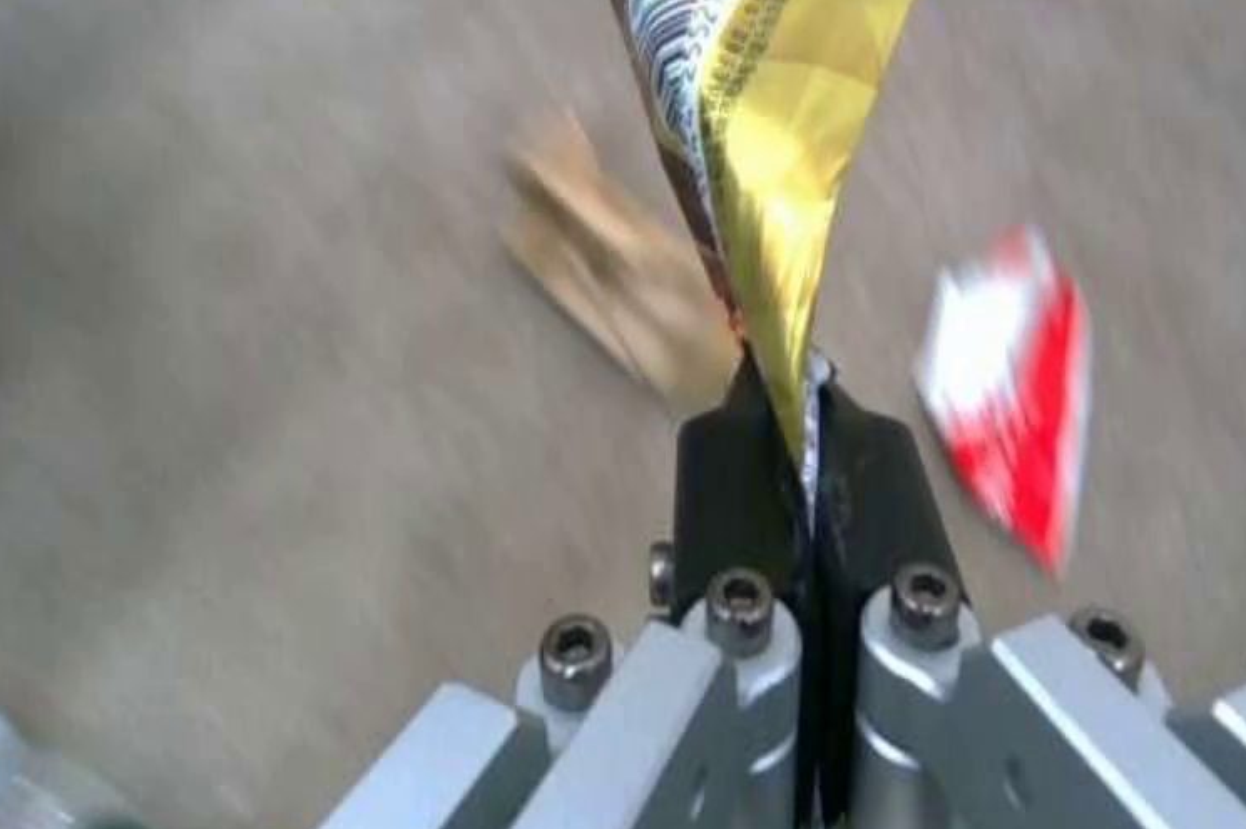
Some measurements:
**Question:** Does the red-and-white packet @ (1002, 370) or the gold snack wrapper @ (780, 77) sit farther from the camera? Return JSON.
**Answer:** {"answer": "red-and-white packet"}

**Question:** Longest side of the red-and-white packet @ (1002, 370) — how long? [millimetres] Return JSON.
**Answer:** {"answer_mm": 190}

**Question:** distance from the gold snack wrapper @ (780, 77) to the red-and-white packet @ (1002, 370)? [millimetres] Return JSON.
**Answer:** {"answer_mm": 433}

